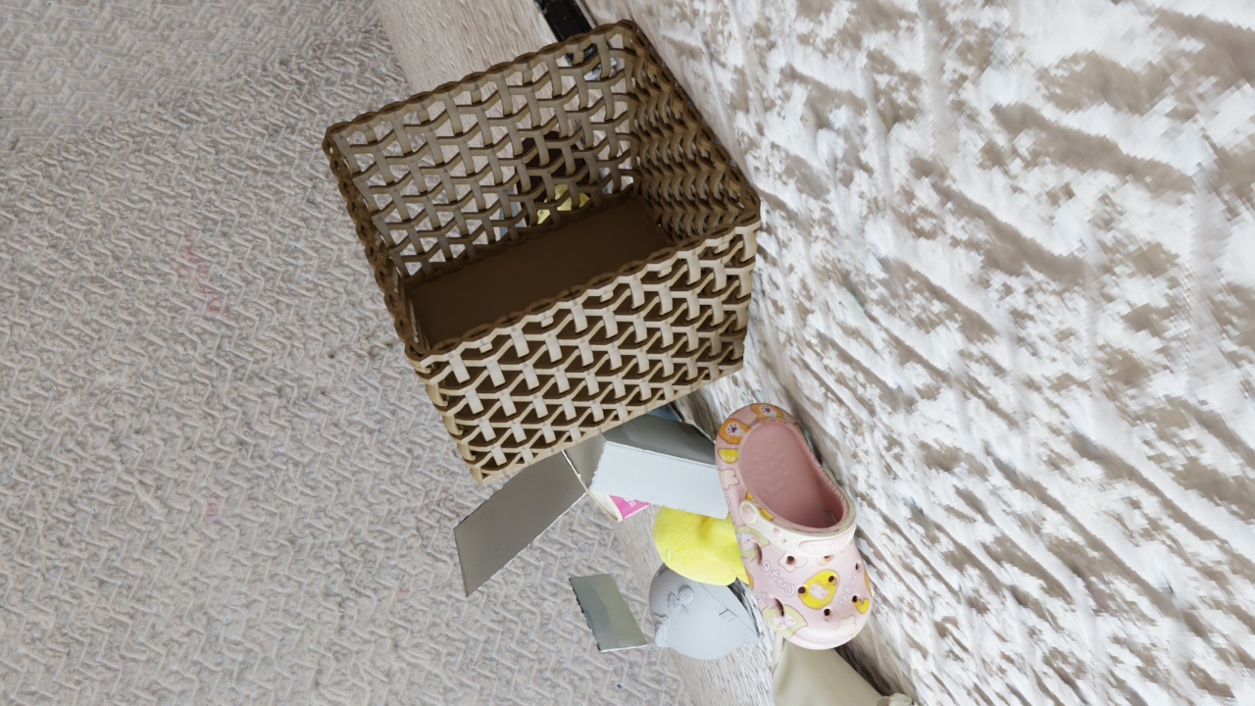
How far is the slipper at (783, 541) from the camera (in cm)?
67.8
